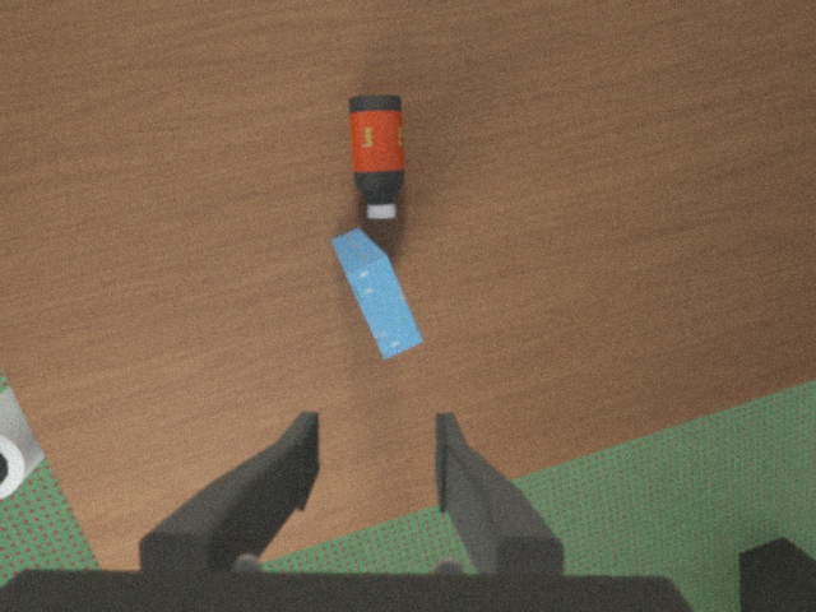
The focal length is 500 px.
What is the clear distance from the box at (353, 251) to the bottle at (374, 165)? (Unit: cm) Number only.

1.6

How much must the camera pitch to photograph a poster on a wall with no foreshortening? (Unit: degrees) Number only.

71

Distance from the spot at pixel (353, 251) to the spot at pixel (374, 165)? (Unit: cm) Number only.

11.0

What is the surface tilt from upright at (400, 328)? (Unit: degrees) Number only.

90

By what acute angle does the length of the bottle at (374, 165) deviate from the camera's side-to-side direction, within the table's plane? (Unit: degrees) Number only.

87

